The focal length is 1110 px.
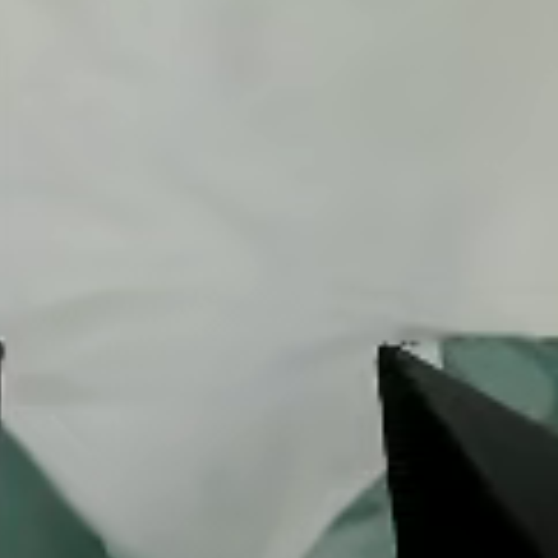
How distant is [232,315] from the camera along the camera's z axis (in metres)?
0.404

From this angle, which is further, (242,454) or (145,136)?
(242,454)

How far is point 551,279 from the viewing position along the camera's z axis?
53.6 centimetres

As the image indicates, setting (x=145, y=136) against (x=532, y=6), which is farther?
(x=532, y=6)

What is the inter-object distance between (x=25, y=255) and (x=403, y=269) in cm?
17.9

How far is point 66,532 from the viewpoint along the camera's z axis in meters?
0.421

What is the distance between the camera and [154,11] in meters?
0.311

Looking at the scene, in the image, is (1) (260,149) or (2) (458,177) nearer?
(1) (260,149)

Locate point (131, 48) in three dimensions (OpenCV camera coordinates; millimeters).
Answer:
(-42, -66, 313)

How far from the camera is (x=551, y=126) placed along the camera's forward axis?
18.29 inches

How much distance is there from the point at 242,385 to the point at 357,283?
2.38 inches

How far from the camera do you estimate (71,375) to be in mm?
369

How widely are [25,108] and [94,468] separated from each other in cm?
15.6

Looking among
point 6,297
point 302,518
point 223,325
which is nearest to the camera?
point 6,297

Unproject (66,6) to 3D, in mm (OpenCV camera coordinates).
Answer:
(-57, -73, 292)

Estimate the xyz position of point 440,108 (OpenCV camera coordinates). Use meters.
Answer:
(0.060, -0.064, 0.414)

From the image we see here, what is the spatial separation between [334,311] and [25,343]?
0.456 feet

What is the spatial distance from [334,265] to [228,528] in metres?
0.133

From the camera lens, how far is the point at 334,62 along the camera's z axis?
1.203 ft

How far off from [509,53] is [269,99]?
4.53 inches

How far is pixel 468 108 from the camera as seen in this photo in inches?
16.69

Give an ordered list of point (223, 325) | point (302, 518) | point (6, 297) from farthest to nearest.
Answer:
point (302, 518) > point (223, 325) > point (6, 297)

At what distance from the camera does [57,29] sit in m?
0.294
